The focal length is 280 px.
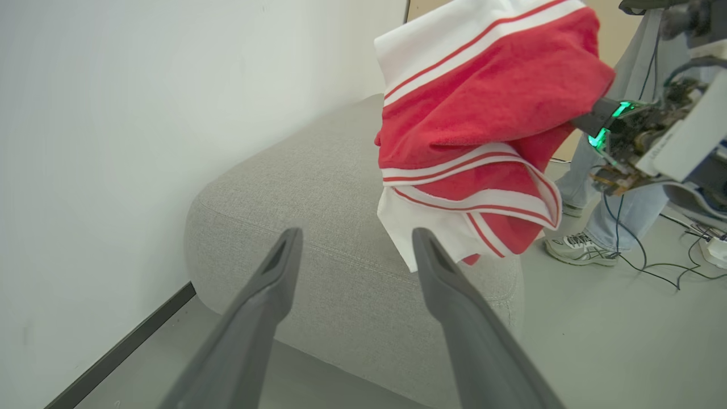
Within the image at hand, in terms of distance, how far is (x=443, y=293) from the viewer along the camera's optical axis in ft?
0.258

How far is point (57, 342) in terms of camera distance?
15.79 inches

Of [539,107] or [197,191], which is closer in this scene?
[539,107]

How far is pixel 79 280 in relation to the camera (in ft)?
1.355

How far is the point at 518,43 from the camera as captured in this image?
15.7 cm

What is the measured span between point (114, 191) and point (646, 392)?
1.120m

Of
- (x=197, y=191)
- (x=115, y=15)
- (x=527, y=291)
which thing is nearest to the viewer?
(x=115, y=15)

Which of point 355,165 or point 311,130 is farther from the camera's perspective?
point 311,130

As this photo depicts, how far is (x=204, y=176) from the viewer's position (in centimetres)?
58.7

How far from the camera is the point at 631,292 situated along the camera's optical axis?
821 mm

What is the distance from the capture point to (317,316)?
15.68 inches

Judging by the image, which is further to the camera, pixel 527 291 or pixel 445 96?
pixel 527 291

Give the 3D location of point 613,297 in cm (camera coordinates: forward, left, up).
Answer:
(79.8, -75.2, -30.1)

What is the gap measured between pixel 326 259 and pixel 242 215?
146 mm

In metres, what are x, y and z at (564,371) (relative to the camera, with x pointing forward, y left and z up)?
(0.603, -0.458, -0.392)

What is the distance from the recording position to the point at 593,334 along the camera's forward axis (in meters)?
0.687

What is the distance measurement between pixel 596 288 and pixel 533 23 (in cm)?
98.6

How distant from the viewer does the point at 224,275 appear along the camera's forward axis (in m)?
0.431

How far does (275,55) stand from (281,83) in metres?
0.072

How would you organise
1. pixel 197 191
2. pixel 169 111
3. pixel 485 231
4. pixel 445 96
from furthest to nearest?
pixel 197 191 > pixel 169 111 > pixel 485 231 > pixel 445 96

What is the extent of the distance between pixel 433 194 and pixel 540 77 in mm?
101

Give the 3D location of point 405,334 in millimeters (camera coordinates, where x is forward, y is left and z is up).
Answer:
(362, -58, -180)

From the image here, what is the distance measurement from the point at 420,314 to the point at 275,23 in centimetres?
66.1
